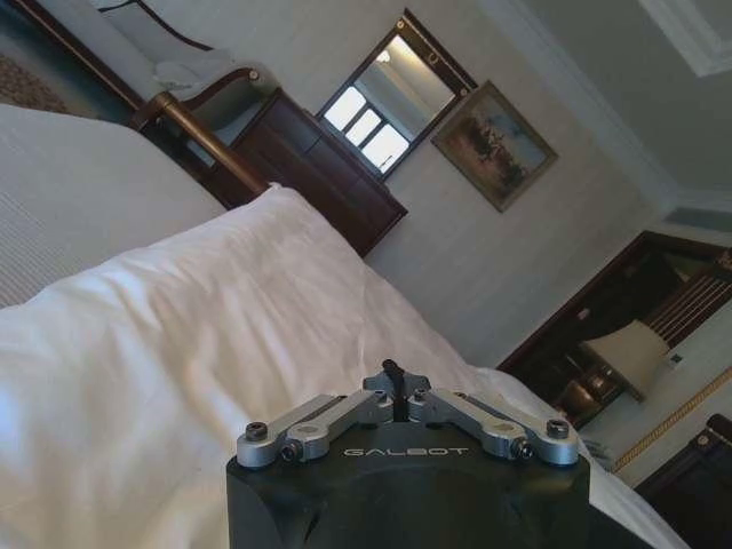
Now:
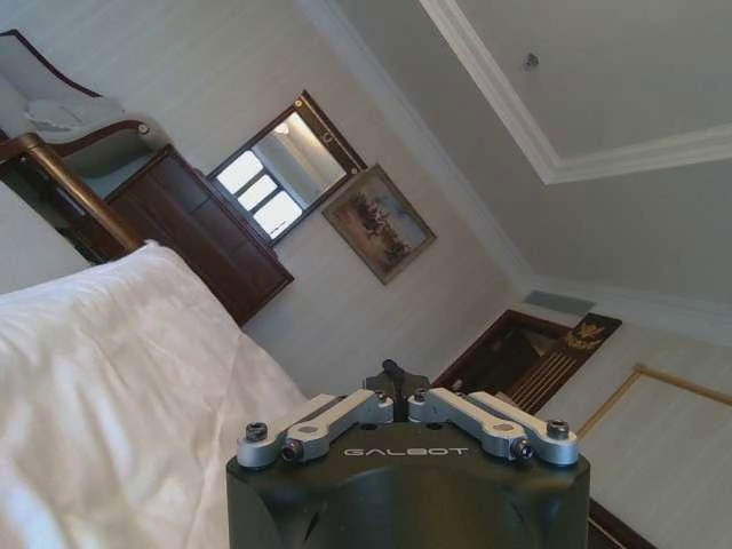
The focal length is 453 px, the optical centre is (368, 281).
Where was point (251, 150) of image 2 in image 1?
[353, 85]
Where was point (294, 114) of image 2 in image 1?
[396, 38]
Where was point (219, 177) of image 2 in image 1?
[326, 116]
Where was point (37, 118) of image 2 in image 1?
[163, 79]
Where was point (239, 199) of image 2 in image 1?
[347, 135]
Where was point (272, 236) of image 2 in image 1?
[382, 170]
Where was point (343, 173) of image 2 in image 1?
[452, 95]
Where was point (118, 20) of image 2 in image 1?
out of view
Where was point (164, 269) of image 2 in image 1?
[290, 208]
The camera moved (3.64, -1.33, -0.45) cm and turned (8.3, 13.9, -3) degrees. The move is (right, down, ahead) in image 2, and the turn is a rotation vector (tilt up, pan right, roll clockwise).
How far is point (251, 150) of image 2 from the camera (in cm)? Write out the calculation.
Match in image 1: (353, 85)
Lens distortion: small
Without the rotation = (353, 85) rotated by (-8.3, -13.9, 3) degrees = (252, 150)
Shift in x = 252 − 251 = 1 px, too small to triangulate
Depth by eye ≈ 335.0 cm
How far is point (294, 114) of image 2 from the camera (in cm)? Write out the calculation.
Match in image 1: (396, 38)
Lens distortion: small
Without the rotation = (396, 38) rotated by (-8.3, -13.9, 3) degrees = (297, 114)
Shift in x = 297 − 294 = 3 px, too small to triangulate
Depth by eye ≈ 339.4 cm
